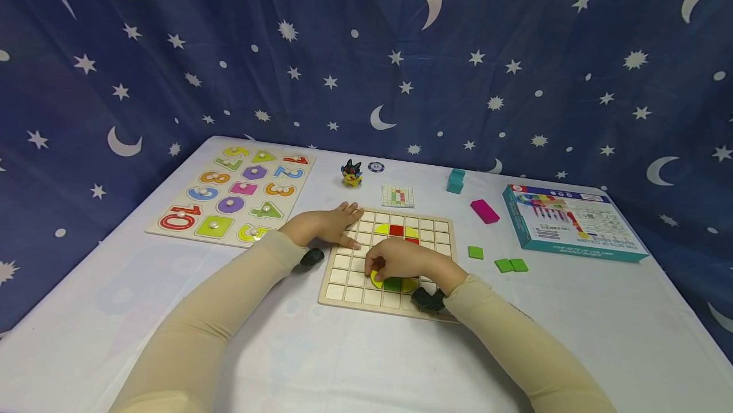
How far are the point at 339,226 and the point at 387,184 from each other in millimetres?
214

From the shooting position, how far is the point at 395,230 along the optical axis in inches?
20.43

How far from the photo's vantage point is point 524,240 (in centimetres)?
52.0

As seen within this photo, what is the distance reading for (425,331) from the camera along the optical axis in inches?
15.62

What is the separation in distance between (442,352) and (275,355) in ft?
0.742

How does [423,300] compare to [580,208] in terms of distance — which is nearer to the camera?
[423,300]

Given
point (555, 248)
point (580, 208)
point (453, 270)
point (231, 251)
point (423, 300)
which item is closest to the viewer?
point (453, 270)

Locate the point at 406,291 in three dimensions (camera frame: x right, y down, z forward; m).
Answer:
(0.063, 0.148, 0.433)

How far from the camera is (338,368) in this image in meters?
0.355

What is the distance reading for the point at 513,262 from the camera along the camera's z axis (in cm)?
49.6

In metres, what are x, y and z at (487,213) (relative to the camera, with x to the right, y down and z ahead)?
(0.252, 0.016, 0.570)

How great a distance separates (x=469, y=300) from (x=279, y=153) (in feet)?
1.751

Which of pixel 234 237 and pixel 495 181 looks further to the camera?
pixel 495 181

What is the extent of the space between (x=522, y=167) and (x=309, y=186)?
20.86 inches

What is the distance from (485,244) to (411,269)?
0.227 metres

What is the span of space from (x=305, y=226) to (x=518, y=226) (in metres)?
0.424

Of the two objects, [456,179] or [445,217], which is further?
[456,179]

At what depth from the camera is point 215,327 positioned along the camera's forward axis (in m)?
0.295

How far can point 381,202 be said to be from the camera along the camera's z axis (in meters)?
0.575

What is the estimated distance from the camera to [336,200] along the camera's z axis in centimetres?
56.7

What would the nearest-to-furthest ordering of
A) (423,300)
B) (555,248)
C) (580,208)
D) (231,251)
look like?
(423,300)
(231,251)
(555,248)
(580,208)

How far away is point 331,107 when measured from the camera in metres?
0.588

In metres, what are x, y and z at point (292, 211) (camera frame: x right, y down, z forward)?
(-0.143, 0.011, 0.531)
